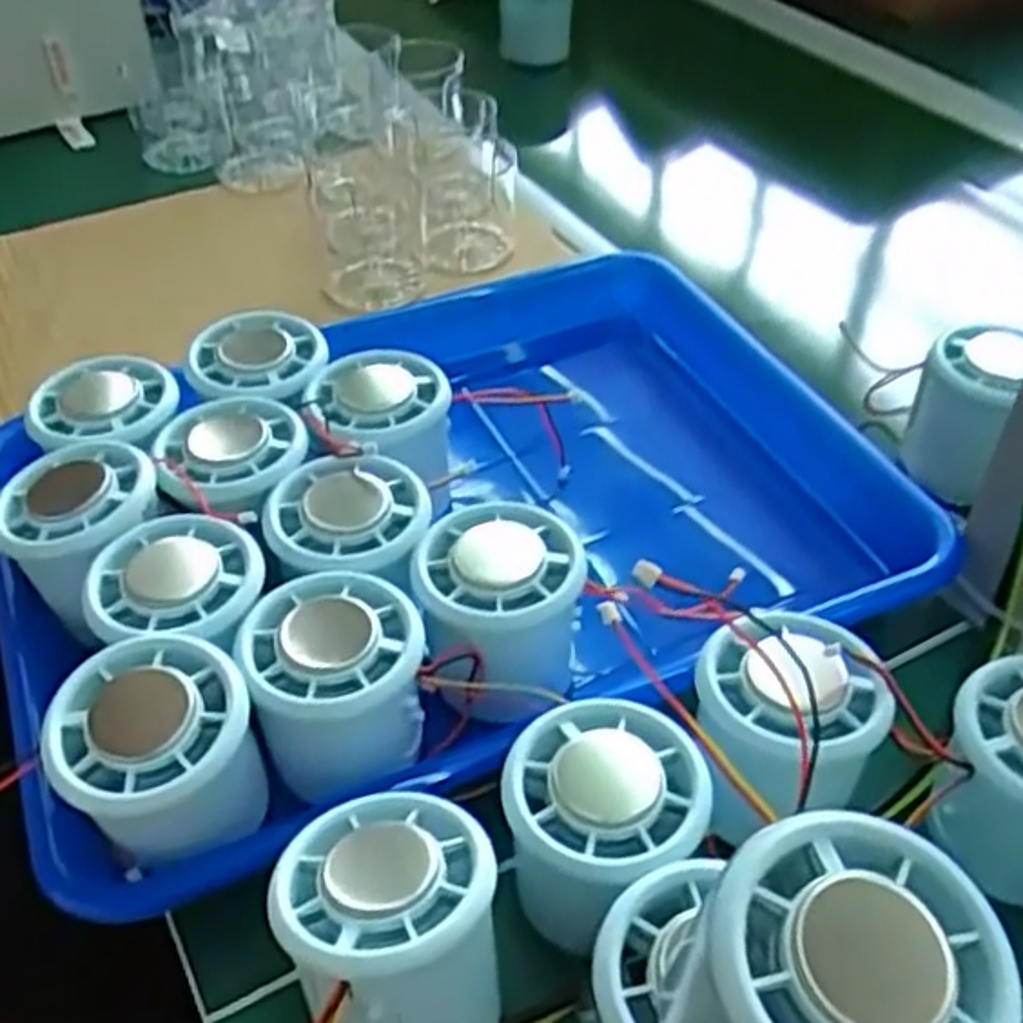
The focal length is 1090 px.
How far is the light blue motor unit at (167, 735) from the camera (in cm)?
32.0
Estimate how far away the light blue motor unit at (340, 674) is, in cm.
34.7
